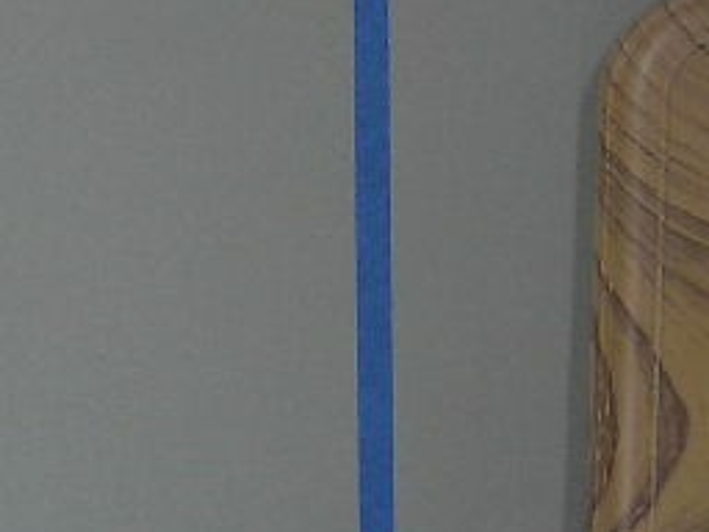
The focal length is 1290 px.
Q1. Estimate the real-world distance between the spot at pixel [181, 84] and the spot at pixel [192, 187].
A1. The spot at pixel [181, 84] and the spot at pixel [192, 187] are 0.029 meters apart.

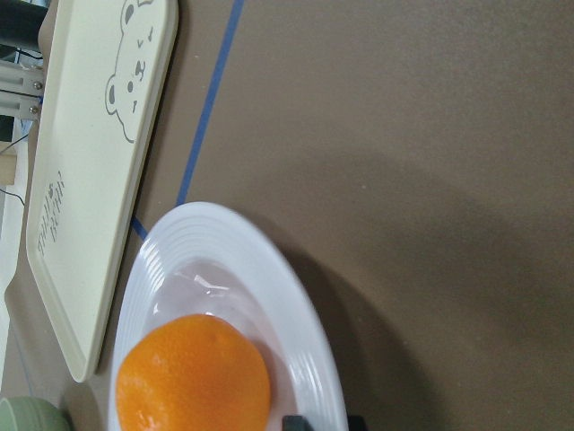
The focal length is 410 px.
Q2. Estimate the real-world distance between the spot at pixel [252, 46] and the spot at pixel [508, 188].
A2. The spot at pixel [252, 46] and the spot at pixel [508, 188] are 0.160 meters apart.

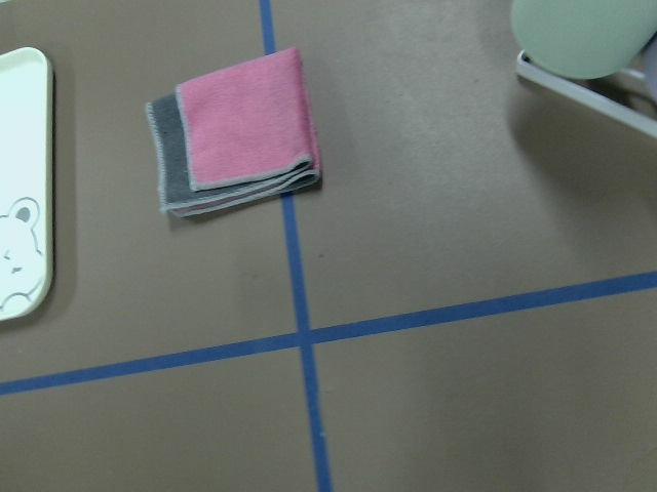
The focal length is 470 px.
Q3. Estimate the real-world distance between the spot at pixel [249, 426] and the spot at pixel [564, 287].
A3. The spot at pixel [249, 426] and the spot at pixel [564, 287] are 0.235 meters apart.

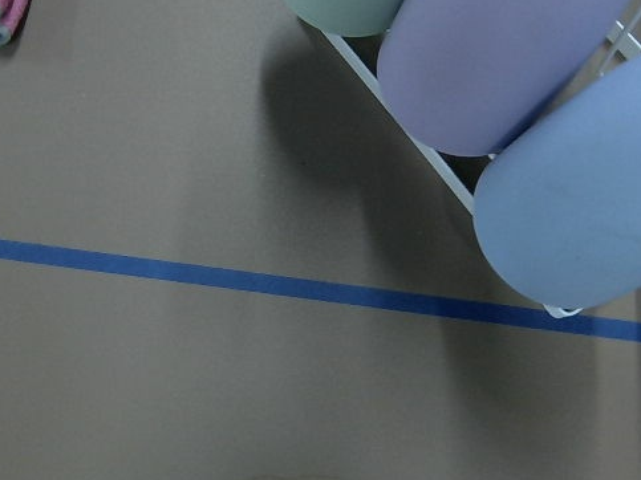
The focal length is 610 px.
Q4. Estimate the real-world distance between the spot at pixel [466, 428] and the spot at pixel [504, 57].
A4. The spot at pixel [466, 428] and the spot at pixel [504, 57] are 0.183 meters apart.

